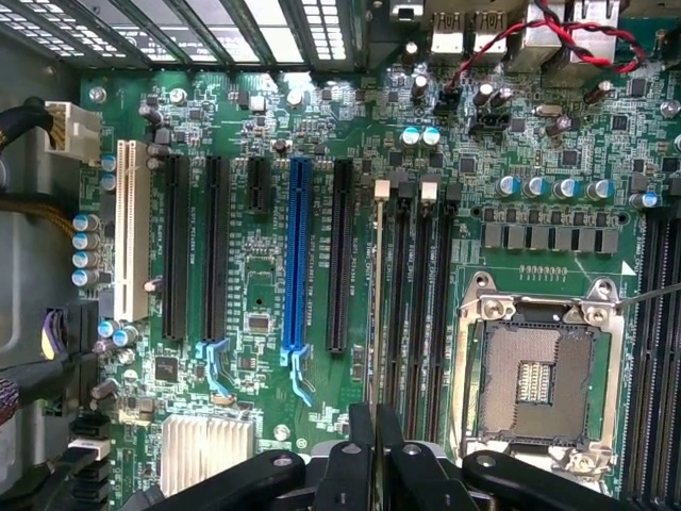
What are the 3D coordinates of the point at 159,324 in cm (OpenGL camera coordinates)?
(-9.2, -3.2, -21.3)

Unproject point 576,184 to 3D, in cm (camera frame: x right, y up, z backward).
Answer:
(10.6, 3.4, -18.6)

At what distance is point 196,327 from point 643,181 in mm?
223

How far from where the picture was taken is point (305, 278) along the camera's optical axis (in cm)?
20.5

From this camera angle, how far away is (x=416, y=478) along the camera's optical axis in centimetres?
9.3

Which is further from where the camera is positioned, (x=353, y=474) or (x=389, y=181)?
(x=389, y=181)

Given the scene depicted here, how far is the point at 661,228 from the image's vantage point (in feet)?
0.609

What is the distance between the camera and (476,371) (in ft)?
0.657

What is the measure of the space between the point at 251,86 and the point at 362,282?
10.9 centimetres

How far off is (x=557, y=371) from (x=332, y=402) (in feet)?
0.356

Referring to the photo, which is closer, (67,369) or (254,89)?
(67,369)

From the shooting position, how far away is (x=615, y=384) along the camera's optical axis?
0.196 meters

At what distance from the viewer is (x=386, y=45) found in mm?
195

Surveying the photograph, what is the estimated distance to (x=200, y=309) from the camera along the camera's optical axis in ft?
0.692

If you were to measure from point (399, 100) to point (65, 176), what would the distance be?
170mm

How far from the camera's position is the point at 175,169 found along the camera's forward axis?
0.651 feet

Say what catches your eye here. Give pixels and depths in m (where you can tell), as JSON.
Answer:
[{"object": "ram", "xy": [377, 299]}, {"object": "open CPU socket", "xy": [532, 373], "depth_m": 0.198}]
